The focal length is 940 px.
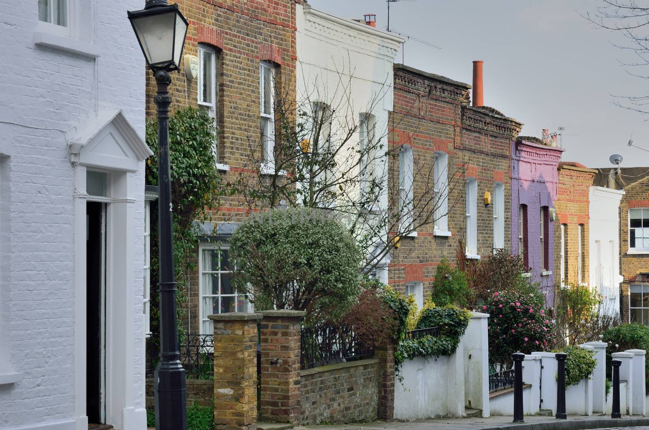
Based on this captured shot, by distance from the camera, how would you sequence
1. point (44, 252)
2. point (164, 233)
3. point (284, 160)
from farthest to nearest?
point (284, 160)
point (44, 252)
point (164, 233)

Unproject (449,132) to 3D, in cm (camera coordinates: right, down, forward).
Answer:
(324, -213, 2425)

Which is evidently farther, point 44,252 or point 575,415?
point 575,415

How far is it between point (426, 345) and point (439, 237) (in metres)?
7.83

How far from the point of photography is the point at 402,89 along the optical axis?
2198 centimetres

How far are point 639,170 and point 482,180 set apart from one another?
2552cm

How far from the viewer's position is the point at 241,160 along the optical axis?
16.5 m

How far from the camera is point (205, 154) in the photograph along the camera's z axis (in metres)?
14.5

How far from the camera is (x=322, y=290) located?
1320 centimetres

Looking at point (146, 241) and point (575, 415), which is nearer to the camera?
point (146, 241)

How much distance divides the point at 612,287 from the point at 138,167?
30990 millimetres

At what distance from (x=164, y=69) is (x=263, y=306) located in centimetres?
581

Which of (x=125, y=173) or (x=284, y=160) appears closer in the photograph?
(x=125, y=173)

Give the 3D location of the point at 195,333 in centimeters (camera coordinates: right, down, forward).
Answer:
(-209, 191, 1514)

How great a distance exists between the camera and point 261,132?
17031 mm

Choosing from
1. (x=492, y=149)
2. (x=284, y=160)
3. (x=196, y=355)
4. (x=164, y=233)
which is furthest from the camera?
(x=492, y=149)

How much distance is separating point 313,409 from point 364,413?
1779 mm

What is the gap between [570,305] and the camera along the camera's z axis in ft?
101

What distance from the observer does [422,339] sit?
637 inches

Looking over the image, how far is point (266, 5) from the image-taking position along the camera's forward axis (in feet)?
57.1

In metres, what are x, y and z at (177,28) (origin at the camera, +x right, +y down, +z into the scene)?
(-1.30, -1.65, 8.26)

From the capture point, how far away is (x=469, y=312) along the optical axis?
1764 cm

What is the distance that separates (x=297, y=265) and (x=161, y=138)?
198 inches
